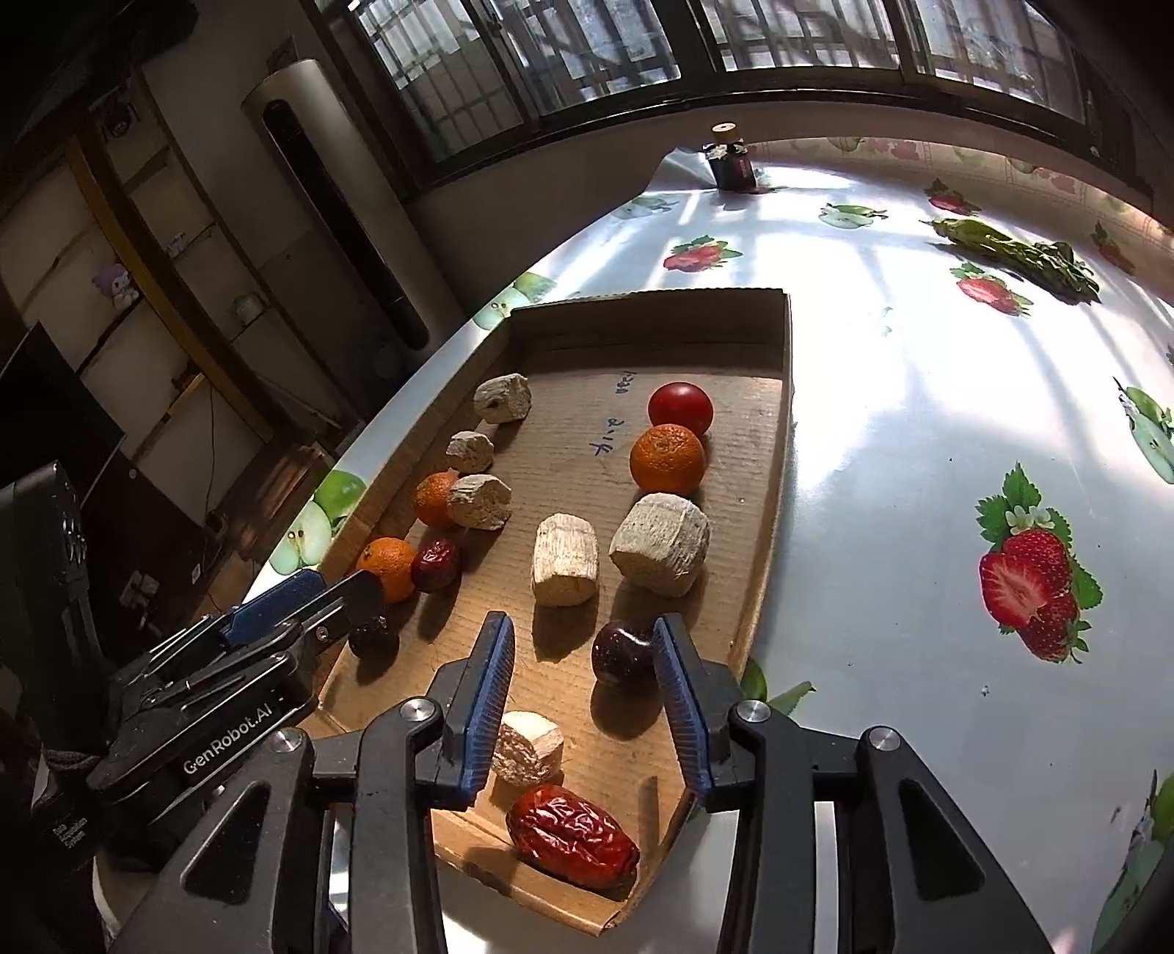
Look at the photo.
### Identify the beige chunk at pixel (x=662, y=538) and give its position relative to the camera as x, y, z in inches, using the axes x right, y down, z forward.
(1.1, 0.4, 6.1)

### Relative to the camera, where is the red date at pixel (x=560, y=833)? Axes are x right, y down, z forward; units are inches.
(-0.2, 3.7, 4.2)

